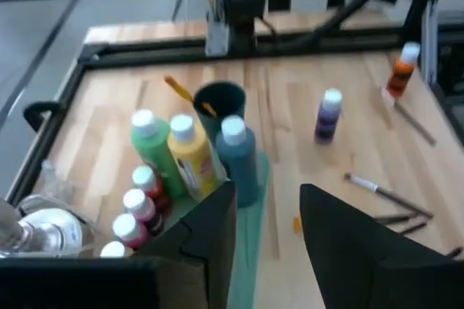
> A stop to keep the yellow bottle at (186, 140) from being shoved away by the gripper should go on which side of the yellow bottle at (186, 140), right or left, in the camera's view?
left
> Would nudging the pink paint bottle at (129, 230) a little to the right in the camera's view make the gap between the pink paint bottle at (129, 230) and the gripper smaller or larger?
smaller
> In a per-half count of items, which half's total, right or left, does the pink paint bottle at (129, 230) not add to?
right
